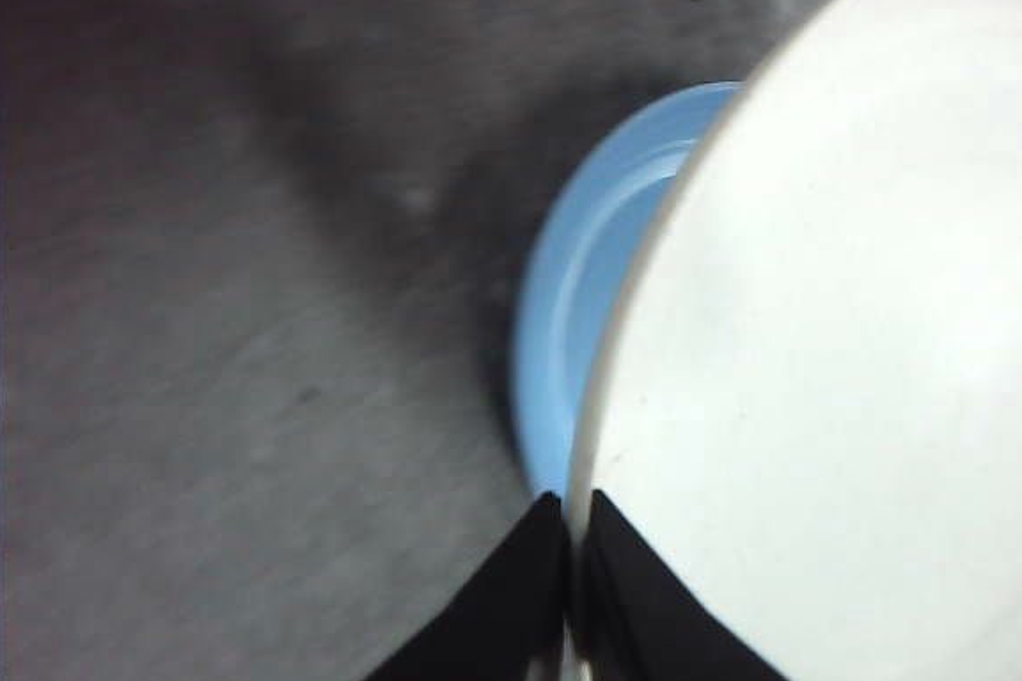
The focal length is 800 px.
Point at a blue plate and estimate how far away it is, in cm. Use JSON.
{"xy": [589, 275], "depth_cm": 29.0}
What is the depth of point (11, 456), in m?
0.21
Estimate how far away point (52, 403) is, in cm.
21.0
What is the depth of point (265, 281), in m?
0.24
